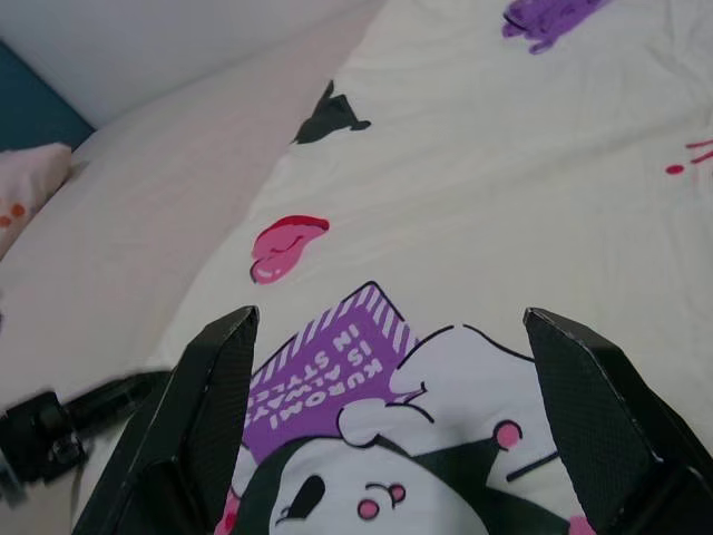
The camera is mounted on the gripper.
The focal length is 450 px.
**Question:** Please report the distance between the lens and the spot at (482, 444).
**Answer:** approx. 17.0 centimetres

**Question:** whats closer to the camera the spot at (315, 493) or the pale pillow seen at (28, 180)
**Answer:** the spot at (315, 493)

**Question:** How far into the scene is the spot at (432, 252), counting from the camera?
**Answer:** approx. 26.0 centimetres

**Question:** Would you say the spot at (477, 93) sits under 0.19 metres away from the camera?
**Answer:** nope

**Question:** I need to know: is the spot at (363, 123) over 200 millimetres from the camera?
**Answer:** yep

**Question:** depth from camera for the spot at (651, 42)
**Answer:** approx. 29.2 centimetres

